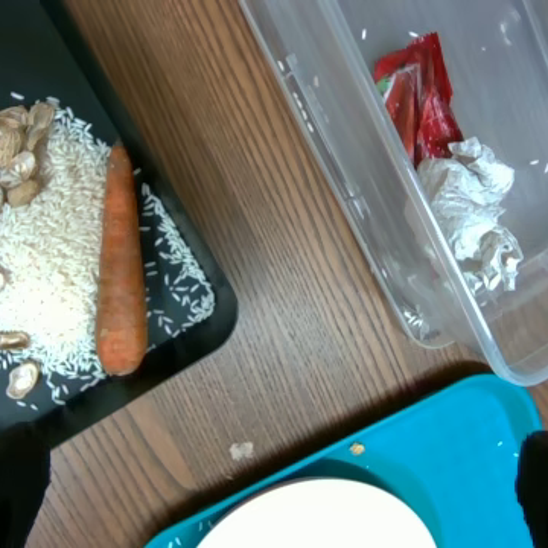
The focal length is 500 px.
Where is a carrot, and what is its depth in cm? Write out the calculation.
Location: (122, 306)
Endpoints: (121, 146), (121, 373)
Span in the image = 373 - 146 = 227 px
True span ~ 12.6 cm
Distance from the camera = focal length * true span / span in the image = 500 * 12.6 / 227 = 27.8 cm
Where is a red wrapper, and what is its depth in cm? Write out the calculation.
Location: (410, 69)
Endpoints: (403, 50), (437, 157)
Span in the image = sqrt((437 - 403)**2 + (157 - 50)**2) = 112 px
True span ~ 6.6 cm
Distance from the camera = focal length * true span / span in the image = 500 * 6.6 / 112 = 29.5 cm
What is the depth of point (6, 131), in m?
0.26
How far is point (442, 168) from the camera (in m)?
0.29
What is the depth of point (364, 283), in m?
0.33
